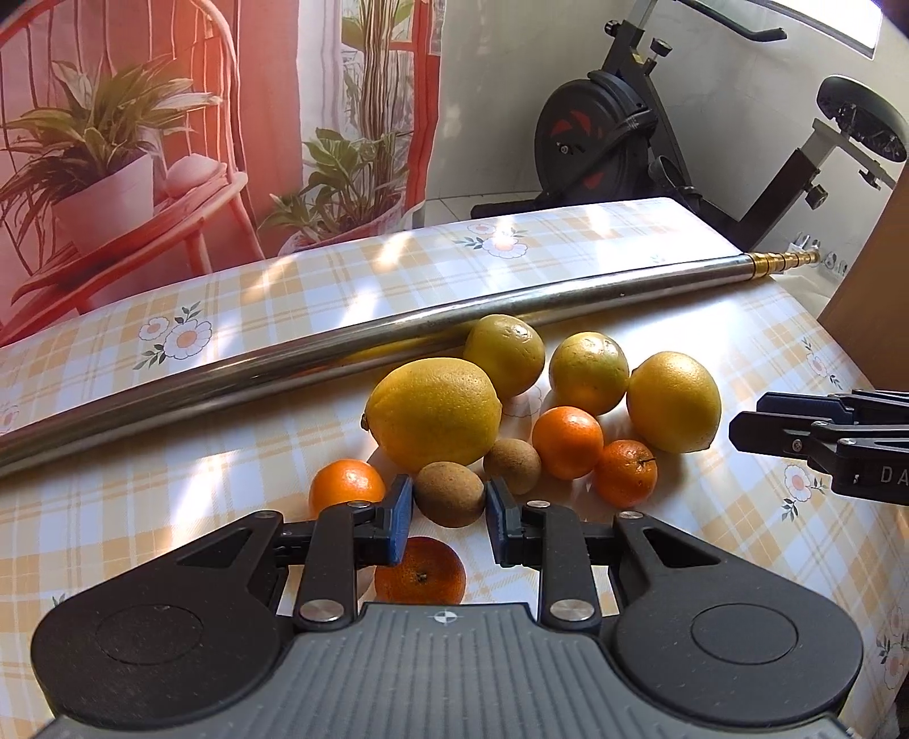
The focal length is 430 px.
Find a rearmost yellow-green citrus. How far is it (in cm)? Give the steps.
Position in the image: (505, 353)
Edge pixels: (478, 320), (534, 383)
Apparent size = sqrt((534 - 478)^2 + (383 - 320)^2) = 84 px
Actual size: about 4.7 cm
Distance = focal length * actual size / apparent size = 430 * 4.7 / 84 = 24.1 cm
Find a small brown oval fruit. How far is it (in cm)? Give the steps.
Position in the image: (448, 493)
Edge pixels: (449, 462), (449, 528)
Apparent size = 528 - 462 = 66 px
Actual size: about 2.3 cm
Distance = focal length * actual size / apparent size = 430 * 2.3 / 66 = 15.0 cm
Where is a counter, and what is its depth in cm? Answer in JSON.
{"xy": [170, 465], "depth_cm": 20.1}
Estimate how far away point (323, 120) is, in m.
0.59
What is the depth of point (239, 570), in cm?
6.8
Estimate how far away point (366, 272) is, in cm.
32.3
